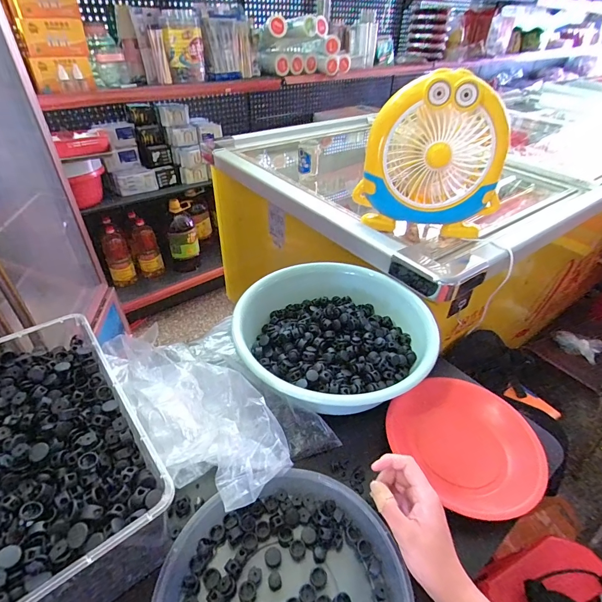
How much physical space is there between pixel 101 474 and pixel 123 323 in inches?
51.93

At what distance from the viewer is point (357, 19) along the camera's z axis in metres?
2.206

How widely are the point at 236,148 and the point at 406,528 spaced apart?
1.132m

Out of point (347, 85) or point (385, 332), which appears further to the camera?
point (347, 85)

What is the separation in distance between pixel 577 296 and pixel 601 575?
156.4 centimetres

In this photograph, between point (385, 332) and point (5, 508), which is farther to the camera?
point (385, 332)

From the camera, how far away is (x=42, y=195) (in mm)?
1152

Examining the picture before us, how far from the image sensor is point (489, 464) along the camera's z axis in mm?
482

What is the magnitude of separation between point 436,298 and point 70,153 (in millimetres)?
1456

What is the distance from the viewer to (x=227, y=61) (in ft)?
5.490

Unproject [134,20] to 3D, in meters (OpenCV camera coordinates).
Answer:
(-0.646, -1.092, 1.421)

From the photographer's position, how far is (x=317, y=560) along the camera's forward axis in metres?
0.389

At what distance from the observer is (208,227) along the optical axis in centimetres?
205.4

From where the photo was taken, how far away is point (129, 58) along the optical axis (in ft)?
5.137

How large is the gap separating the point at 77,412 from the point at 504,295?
1.348 meters

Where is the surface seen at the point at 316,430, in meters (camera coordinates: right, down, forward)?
(0.021, 0.174, 0.492)

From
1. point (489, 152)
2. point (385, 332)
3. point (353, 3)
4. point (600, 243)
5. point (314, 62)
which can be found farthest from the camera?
point (353, 3)

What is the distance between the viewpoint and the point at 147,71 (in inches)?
59.15

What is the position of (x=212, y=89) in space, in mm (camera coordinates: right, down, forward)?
(-389, -931, 1608)

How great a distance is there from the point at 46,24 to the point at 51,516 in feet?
5.205

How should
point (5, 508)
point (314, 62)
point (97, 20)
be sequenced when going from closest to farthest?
point (5, 508) → point (97, 20) → point (314, 62)

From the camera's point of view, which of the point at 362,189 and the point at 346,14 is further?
the point at 346,14

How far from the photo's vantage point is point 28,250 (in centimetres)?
121.0
